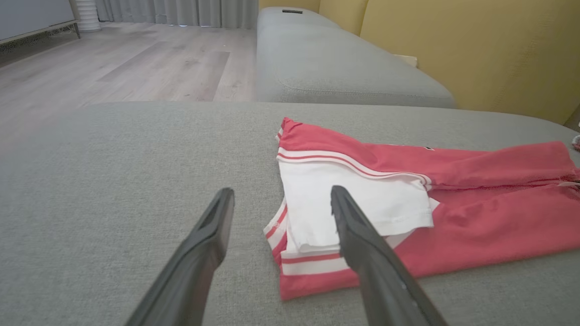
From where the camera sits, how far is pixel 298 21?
1518mm

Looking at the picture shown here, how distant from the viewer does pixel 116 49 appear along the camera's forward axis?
2018 millimetres

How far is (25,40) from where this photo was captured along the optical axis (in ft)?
6.454

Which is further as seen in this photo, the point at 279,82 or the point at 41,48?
the point at 41,48

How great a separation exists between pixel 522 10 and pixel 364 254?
0.867m

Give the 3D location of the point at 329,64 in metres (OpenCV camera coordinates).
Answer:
(0.118, -0.295, 0.745)

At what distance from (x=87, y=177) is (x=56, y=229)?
0.067 metres

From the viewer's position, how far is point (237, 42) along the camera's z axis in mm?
2646

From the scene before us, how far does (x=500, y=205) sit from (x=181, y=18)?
13.067 feet

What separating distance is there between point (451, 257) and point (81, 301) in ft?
0.909

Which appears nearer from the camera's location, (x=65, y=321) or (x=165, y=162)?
(x=65, y=321)

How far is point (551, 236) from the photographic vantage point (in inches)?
8.87

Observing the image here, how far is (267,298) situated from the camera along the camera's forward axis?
0.550ft

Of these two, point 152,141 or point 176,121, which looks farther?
point 176,121

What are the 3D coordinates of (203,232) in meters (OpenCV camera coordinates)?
(-0.028, 0.023, 0.078)

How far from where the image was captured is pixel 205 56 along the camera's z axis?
2.088 meters

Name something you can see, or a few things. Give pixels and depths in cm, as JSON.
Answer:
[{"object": "garment", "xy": [486, 217], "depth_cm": 23.0}, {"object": "yellow backrest", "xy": [461, 31], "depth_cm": 78.3}]

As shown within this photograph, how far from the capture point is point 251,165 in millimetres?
274
